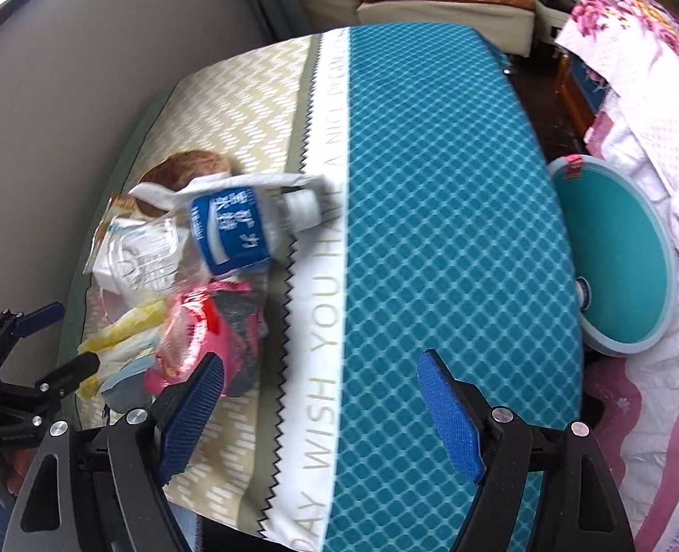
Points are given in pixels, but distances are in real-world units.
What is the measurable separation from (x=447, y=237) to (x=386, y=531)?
0.687 ft

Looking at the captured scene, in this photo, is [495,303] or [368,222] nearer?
[495,303]

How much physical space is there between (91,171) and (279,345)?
0.494 meters

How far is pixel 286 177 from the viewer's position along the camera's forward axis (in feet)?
0.687

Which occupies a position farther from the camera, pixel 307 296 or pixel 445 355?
pixel 307 296

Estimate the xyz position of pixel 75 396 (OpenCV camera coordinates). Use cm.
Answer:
(-32.8, 15.3, 24.3)

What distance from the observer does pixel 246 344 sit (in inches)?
7.22

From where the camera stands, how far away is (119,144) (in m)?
0.425

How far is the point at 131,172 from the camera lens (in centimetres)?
35.3

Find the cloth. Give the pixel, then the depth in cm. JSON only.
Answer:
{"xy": [448, 208], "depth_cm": 21.5}

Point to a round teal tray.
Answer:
[618,256]

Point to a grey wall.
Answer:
(58, 62)

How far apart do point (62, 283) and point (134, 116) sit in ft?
1.191

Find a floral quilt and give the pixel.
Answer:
(656, 62)

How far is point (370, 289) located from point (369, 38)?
0.369m

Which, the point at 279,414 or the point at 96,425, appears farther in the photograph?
the point at 96,425

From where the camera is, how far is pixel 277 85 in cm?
32.3

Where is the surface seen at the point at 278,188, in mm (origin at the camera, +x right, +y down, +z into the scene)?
(-44, -64, 209)

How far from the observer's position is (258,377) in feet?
0.673

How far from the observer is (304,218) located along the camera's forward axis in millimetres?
215

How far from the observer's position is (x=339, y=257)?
0.221 meters
